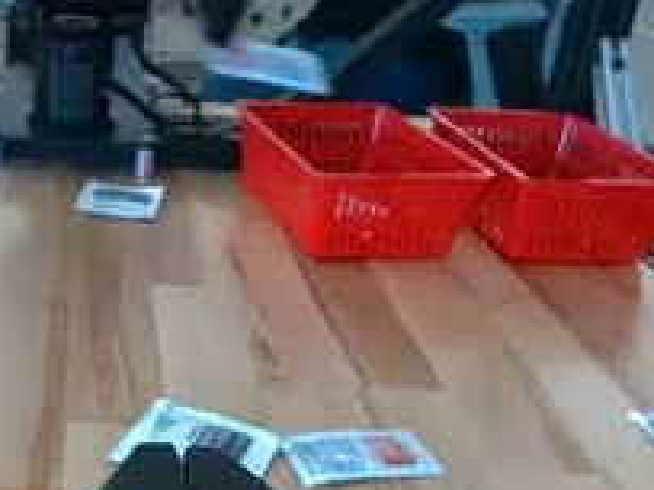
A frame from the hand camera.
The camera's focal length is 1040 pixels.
Operator: Compute the depth of point (x=607, y=331) in camera coordinates. [centimeters]
Robot: about 59.4 cm
Operator: Which is at a greater distance from the camera, point (x=553, y=132) or point (x=97, y=219)?
Robot: point (x=553, y=132)
Operator: Compute the depth of point (x=565, y=14) in camera coordinates. [centimeters]
Robot: about 79.4 cm
Operator: Please report the distance between the lens and point (x=597, y=56). [centimeters]
Robot: about 79.3 cm
Operator: Point (x=174, y=158) — depth? [centimeters]
Robot: about 74.6 cm
